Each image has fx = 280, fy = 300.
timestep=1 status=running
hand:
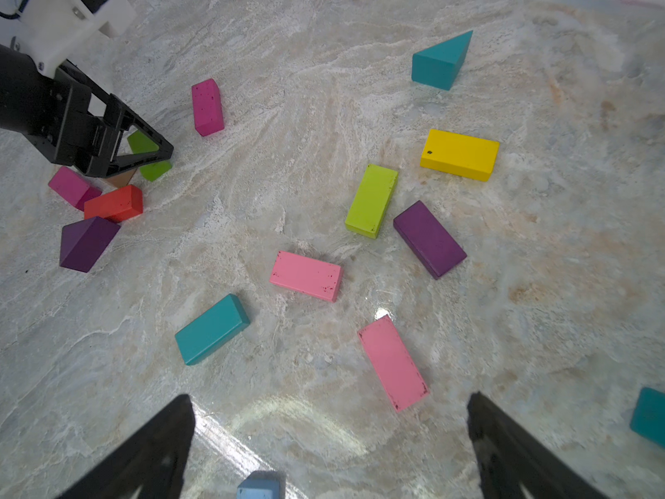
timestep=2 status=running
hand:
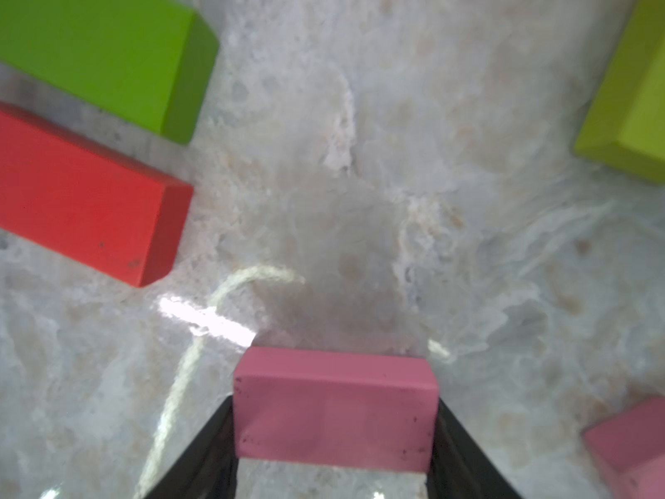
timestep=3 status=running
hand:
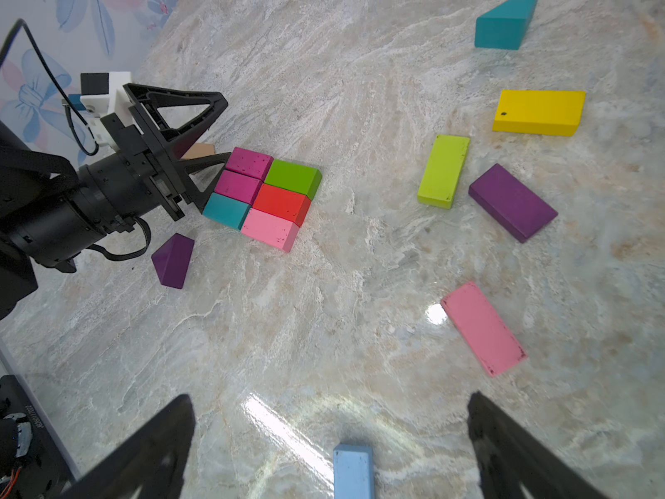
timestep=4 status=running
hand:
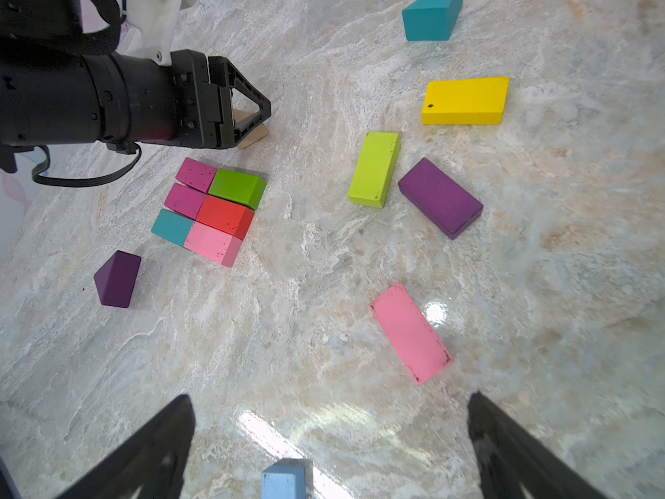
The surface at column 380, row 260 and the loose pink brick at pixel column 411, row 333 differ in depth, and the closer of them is the loose pink brick at pixel column 411, row 333.
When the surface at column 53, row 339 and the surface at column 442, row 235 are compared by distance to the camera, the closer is the surface at column 442, row 235.
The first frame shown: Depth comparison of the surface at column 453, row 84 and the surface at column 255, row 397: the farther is the surface at column 453, row 84.
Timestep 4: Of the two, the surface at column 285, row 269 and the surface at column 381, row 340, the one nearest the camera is the surface at column 381, row 340.
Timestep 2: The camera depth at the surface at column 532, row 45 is 7.8 centimetres.
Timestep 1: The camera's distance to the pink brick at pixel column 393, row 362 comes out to 21.1 centimetres.
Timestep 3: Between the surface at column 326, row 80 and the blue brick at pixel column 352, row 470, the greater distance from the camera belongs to the surface at column 326, row 80.
